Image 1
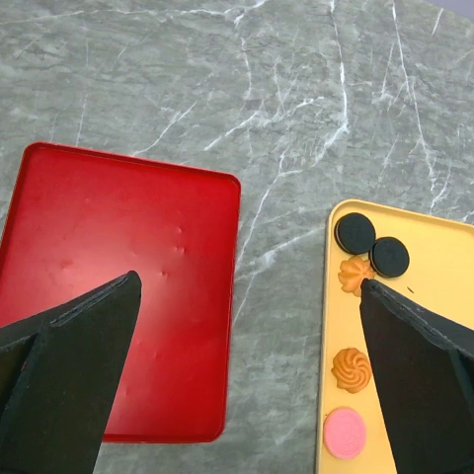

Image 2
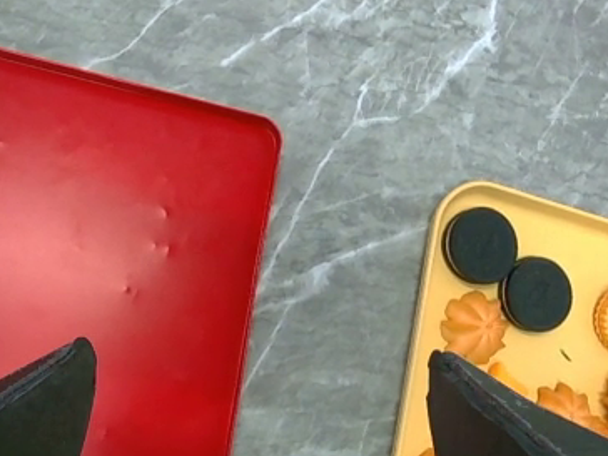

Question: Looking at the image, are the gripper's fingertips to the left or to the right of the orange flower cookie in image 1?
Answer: left

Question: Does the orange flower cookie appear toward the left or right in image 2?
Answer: right

